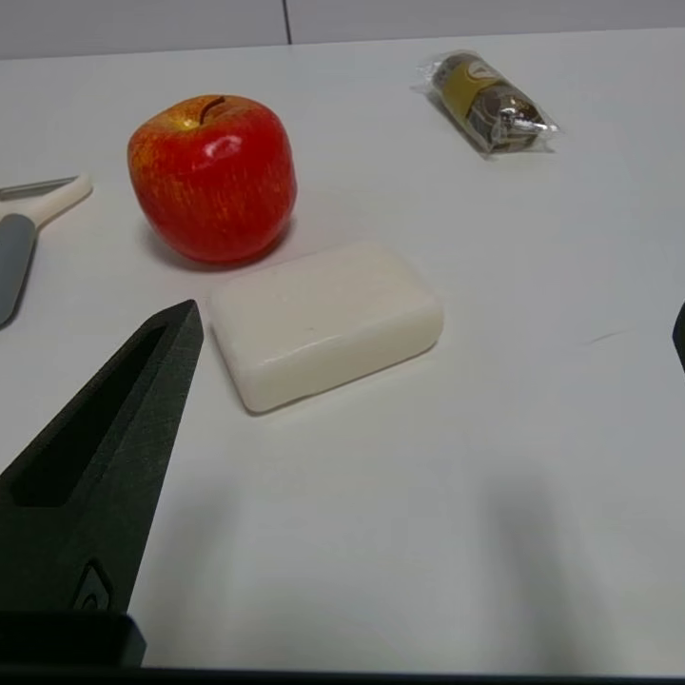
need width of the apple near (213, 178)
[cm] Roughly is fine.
About 8 centimetres, judging by the image.
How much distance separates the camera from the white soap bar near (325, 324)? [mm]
Roughly 258 millimetres from the viewpoint.
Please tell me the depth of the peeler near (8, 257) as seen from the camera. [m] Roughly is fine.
Somewhere near 0.33 metres.
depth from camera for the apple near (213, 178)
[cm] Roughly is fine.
Looks like 29 centimetres.
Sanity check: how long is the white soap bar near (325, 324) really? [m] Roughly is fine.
I make the white soap bar near (325, 324) about 0.09 metres.
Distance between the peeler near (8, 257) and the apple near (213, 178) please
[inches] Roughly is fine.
Around 5 inches.
